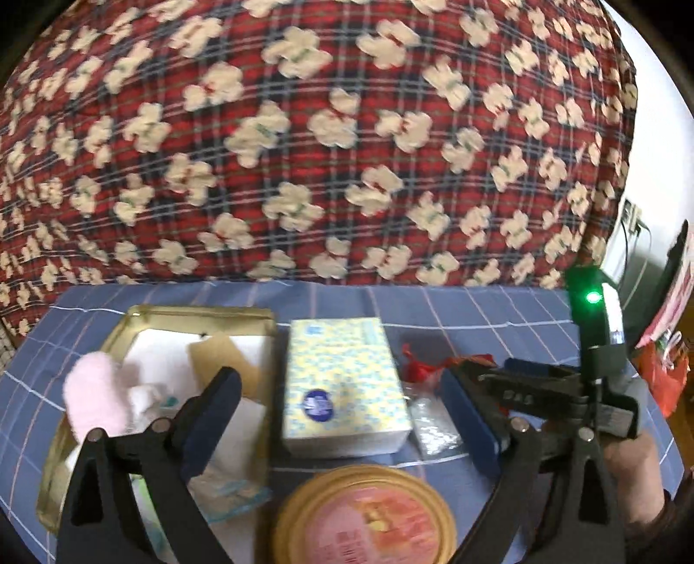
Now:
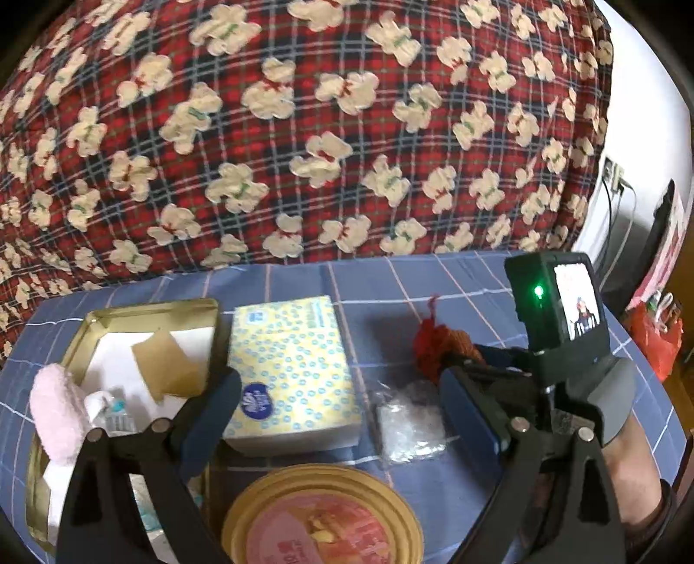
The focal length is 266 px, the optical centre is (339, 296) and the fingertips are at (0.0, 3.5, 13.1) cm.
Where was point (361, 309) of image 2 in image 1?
[401, 332]
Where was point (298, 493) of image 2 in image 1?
[356, 488]
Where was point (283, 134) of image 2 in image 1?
[342, 162]
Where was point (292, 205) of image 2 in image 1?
[343, 230]
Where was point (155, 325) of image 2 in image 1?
[199, 327]
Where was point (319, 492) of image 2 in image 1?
[376, 486]
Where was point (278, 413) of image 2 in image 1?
[339, 417]
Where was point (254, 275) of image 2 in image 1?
[299, 291]
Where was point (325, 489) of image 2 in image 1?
[382, 483]
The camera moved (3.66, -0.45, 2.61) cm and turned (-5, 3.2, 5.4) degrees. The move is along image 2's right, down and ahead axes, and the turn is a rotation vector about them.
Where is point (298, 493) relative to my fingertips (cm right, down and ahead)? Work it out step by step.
Same point in image 1: (356, 488)
Lens distortion: too large to triangulate
Depth ≈ 11.5 cm
Right of the camera ≈ -2.2 cm
Down from the camera ≈ 10.8 cm
From the fingertips = (right, down, depth) − fingertips = (-2.2, 10.8, 11.5) − (0.0, 3.5, 13.1) = (-2.2, 7.3, -1.6) cm
Would closing now pinch that exact spot? no
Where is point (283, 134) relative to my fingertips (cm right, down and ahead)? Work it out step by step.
Same point in image 1: (342, 162)
Lens distortion: too large to triangulate
Depth ≈ 26.1 cm
Right of the camera ≈ -6.5 cm
Down from the camera ≈ -18.8 cm
From the fingertips = (right, down, depth) − fingertips = (-6.5, -18.8, 26.1) − (0.0, 3.5, 13.1) = (-6.5, -22.3, 13.0) cm
Would closing now pinch that exact spot? no
